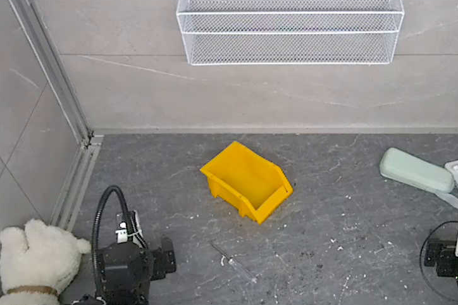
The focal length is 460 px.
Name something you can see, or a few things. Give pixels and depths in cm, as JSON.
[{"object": "white wire mesh basket", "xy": [212, 30], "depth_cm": 95.8}]
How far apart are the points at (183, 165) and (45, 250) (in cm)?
38.2
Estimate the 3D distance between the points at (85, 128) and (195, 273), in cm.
54.8
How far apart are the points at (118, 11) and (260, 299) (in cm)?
68.9
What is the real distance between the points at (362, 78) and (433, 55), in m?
0.173
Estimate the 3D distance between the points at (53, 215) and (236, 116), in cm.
52.1
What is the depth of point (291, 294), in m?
0.940
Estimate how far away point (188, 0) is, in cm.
94.3
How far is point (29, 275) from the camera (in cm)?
88.5
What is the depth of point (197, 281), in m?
0.956
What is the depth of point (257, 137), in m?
1.220
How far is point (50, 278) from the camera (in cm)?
88.6
